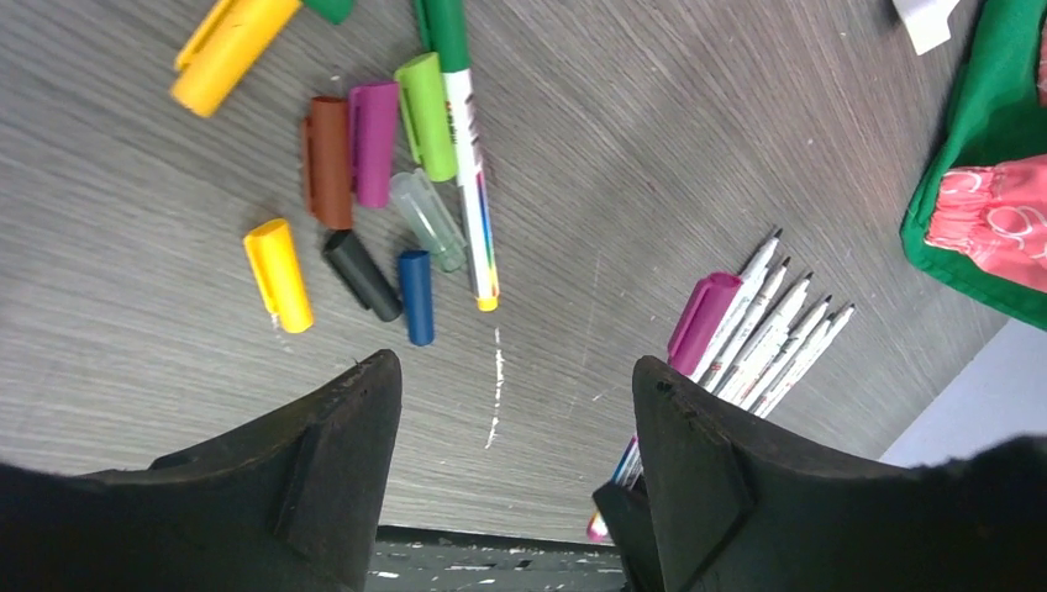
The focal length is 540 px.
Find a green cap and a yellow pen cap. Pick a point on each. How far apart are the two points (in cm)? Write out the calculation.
Green cap: at (441, 37), depth ≈ 16.5 cm
Yellow pen cap: at (267, 241), depth ≈ 17.0 cm
Gap in the image plane ≈ 8.5 cm
Depth gap = 17.0 - 16.5 = 0.5 cm
Straight-line distance = sqrt(gap in the image plane^2 + depth gap^2) = sqrt(8.5^2 + 0.5^2) = 8.5 cm
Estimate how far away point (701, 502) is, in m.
0.09
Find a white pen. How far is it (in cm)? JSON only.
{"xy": [751, 320], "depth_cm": 34.5}
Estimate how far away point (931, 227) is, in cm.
39.0
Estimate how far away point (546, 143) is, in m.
0.21
